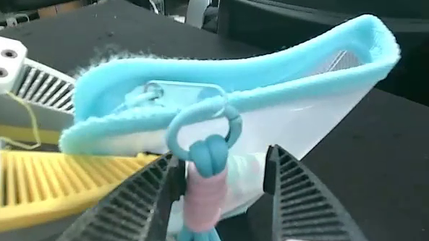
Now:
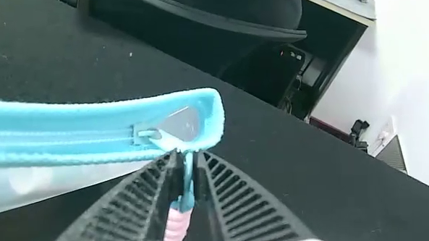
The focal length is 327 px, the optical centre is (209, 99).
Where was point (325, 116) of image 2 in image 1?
out of view
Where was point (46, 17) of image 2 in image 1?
[193, 45]
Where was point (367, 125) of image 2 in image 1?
out of view
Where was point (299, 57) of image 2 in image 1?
out of view
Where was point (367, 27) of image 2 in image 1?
out of view
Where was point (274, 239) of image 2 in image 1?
on the gripper
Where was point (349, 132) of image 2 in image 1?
out of view
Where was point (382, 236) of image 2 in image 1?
out of view
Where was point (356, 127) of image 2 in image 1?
out of view
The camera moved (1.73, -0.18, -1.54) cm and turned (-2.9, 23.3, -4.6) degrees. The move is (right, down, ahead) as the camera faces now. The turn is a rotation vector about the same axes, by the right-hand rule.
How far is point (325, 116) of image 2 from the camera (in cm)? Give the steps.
Same point in image 1: out of view, so can't triangulate
Estimated depth: about 139.2 cm
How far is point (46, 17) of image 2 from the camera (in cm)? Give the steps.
Same point in image 1: (193, 45)
Lens distortion: small
Without the rotation = (193, 45) rotated by (2.9, -23.3, 4.6) degrees = (54, 14)
Parallax in x = 54 - 46 = 8 px, too small to triangulate
Estimated depth: about 48.2 cm
